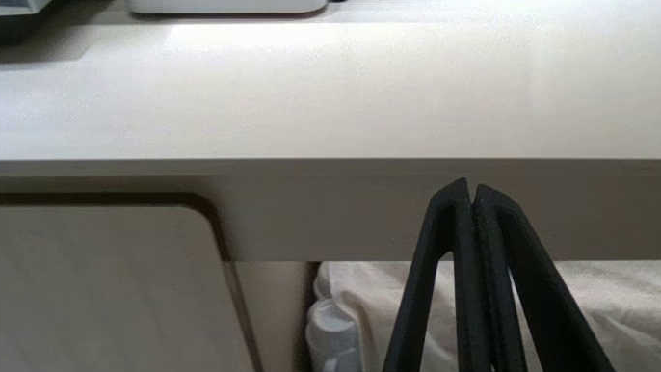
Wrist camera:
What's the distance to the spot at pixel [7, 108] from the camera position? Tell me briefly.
Roughly 0.507 meters.

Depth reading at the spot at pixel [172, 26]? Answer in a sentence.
I'd estimate 0.607 meters.

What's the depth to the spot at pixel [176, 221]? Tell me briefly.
Somewhere near 0.461 meters.

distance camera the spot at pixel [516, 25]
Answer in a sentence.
It's 0.563 meters away.

